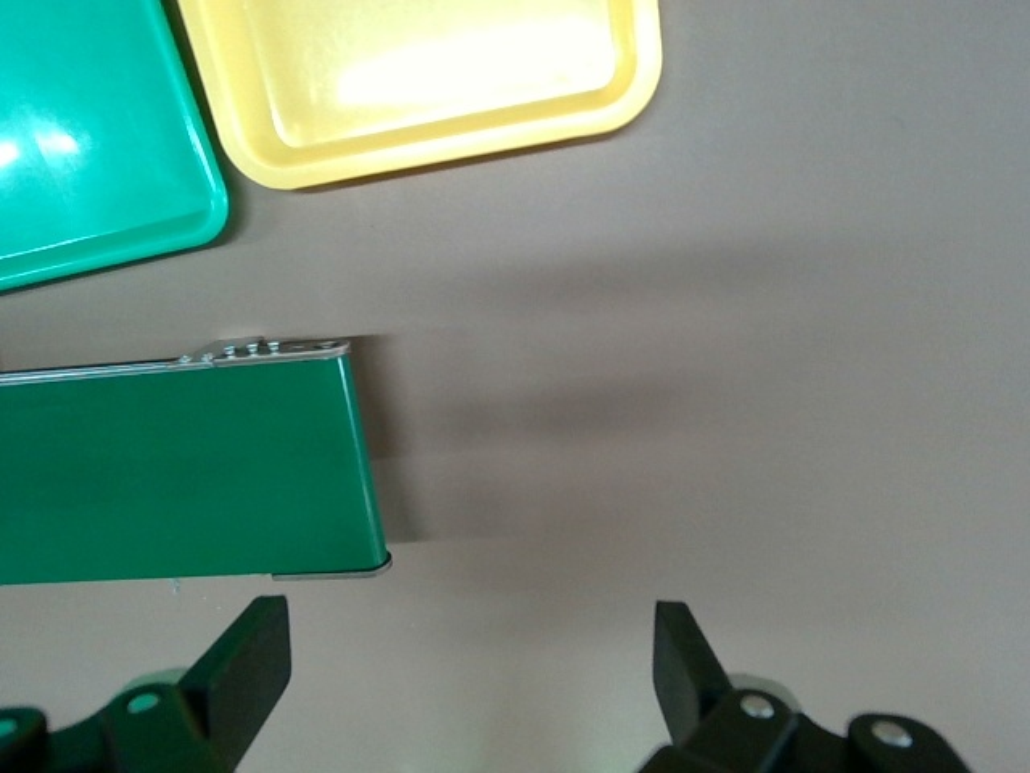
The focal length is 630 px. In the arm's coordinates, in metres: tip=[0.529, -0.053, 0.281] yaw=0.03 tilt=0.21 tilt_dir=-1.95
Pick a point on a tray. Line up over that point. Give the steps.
Tray: at (327, 89)
Spot straight below the gripper: (532, 351)
Gap right in the picture ≈ -0.127 m
Gap up in the picture ≈ 0.170 m
Picture right, in the arm's axes = (cos(yaw), sin(yaw)) = (cos(0.03), sin(0.03)) = (1.000, 0.030)
Picture up, in the arm's axes = (-sin(yaw), cos(yaw)) = (-0.030, 1.000)
Move = gap right × picture right + gap up × picture up = -0.127 × (1.000, 0.030) + 0.170 × (-0.030, 1.000) = (-0.132, 0.166) m
Goal = tip + move = (0.529, -0.053) + (-0.132, 0.166) = (0.397, 0.113) m
Distance to move = √((-0.132)² + 0.166²) = 0.212 m
Lined up already (within 0.02 m)? 0.212 ≥ 0.02, so no
